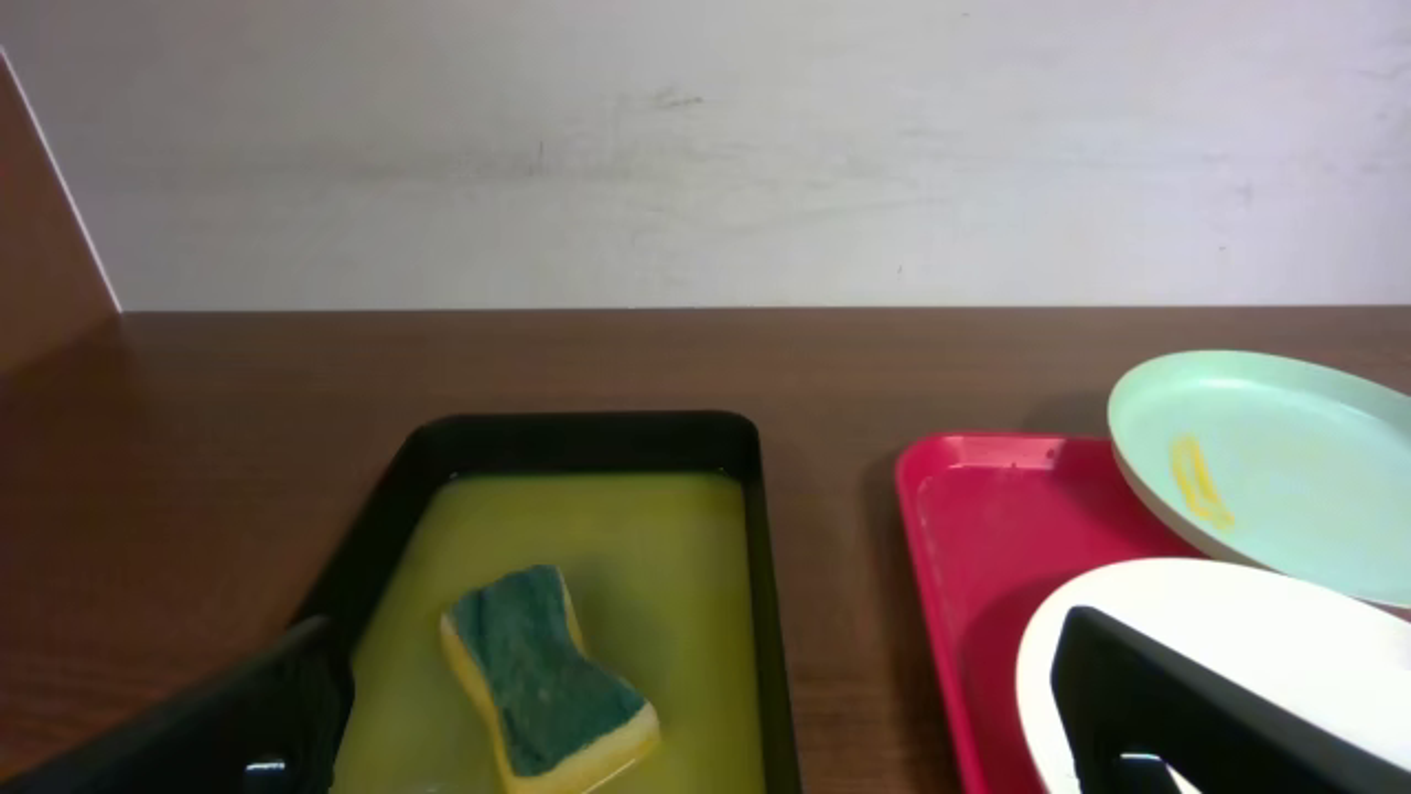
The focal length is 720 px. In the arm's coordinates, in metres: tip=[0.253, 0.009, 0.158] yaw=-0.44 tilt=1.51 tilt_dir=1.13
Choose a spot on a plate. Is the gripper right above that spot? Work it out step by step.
Plate: pixel (1262, 440)
Spot straight below the gripper: below the image
Offset right in the image ≈ 0.312 m
Offset up in the image ≈ 0.272 m
Image right, in the arm's axes = (cos(yaw), sin(yaw)) = (cos(-0.44), sin(-0.44)) = (0.905, -0.426)
Image up, in the arm's axes = (-sin(yaw), cos(yaw)) = (0.426, 0.905)
Move = offset right · image right + offset up · image up = 0.312 · (0.905, -0.426) + 0.272 · (0.426, 0.905) = (0.398, 0.113) m
New position = tip + move = (0.253, 0.009) + (0.398, 0.113) = (0.651, 0.122) m
Length of the move = √(0.398² + 0.113²) = 0.414 m
Lined up (within 0.02 m)? 0.414 ≥ 0.02, so no
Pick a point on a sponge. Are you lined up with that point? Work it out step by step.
Sponge: pixel (569, 720)
Spot straight below the gripper: below the image
Offset right in the image ≈ -0.049 m
Offset up in the image ≈ 0.093 m
Image right, in the arm's axes = (cos(yaw), sin(yaw)) = (cos(-0.44), sin(-0.44)) = (0.905, -0.426)
Image up, in the arm's axes = (-sin(yaw), cos(yaw)) = (0.426, 0.905)
Move = offset right · image right + offset up · image up = -0.049 · (0.905, -0.426) + 0.093 · (0.426, 0.905) = (-0.005, 0.105) m
New position = tip + move = (0.253, 0.009) + (-0.005, 0.105) = (0.248, 0.114) m
Length of the move = √((-0.005)² + 0.105²) = 0.105 m
Lined up (within 0.02 m)? 0.105 ≥ 0.02, so no
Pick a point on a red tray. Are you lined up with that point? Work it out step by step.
Red tray: pixel (1026, 514)
Spot straight below the gripper: below the image
Offset right in the image ≈ 0.165 m
Offset up in the image ≈ 0.230 m
Image right, in the arm's axes = (cos(yaw), sin(yaw)) = (cos(-0.44), sin(-0.44)) = (0.905, -0.426)
Image up, in the arm's axes = (-sin(yaw), cos(yaw)) = (0.426, 0.905)
Move = offset right · image right + offset up · image up = 0.165 · (0.905, -0.426) + 0.230 · (0.426, 0.905) = (0.247, 0.138) m
New position = tip + move = (0.253, 0.009) + (0.247, 0.138) = (0.500, 0.147) m
Length of the move = √(0.247² + 0.138²) = 0.283 m
Lined up (within 0.02 m)? 0.283 ≥ 0.02, so no
